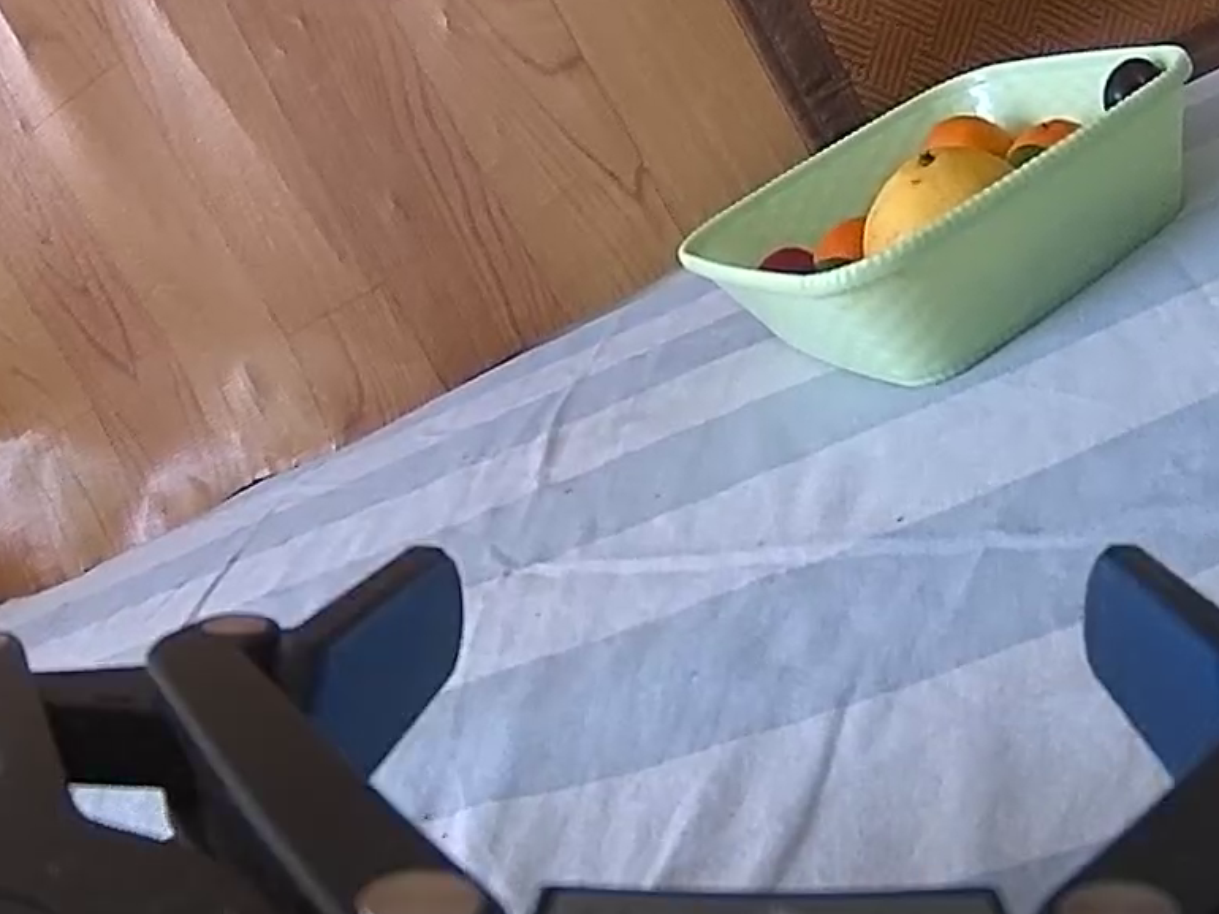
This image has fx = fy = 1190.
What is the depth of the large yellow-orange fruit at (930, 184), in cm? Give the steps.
Real size ≈ 4.8 cm
Edge pixels: (865, 226), (985, 151)
Size in the image = √((985 − 865)² + (226 − 151)²) = 142 px
Depth = focal length × real size / size in the image = 1190 × 4.8 / 142 = 40.2 cm
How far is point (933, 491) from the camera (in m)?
0.33
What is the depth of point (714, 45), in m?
0.66
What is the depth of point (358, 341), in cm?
72.7
